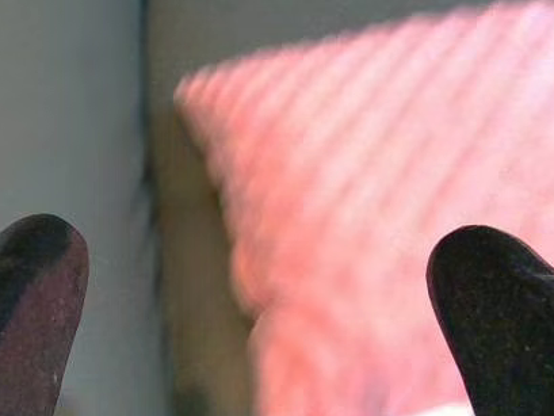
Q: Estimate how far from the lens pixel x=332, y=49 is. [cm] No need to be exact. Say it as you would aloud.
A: Thirty-one centimetres
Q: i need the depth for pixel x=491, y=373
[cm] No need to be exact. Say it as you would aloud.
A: Nine centimetres
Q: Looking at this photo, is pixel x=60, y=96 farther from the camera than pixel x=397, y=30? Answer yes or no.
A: No
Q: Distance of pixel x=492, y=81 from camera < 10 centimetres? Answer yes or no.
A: No
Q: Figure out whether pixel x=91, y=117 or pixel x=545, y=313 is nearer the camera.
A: Pixel x=545, y=313
